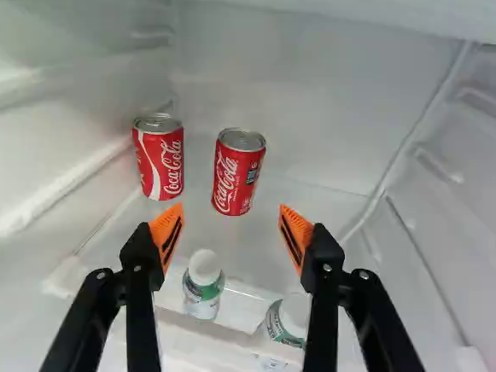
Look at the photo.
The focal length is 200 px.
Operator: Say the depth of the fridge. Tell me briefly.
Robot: Around 0.284 meters.
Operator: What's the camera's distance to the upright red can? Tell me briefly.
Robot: 0.233 meters or so.
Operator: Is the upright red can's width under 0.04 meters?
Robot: no
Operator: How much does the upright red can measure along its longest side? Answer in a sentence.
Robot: I'd put the upright red can at 0.110 meters.
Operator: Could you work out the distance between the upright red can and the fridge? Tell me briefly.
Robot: approx 0.169 meters
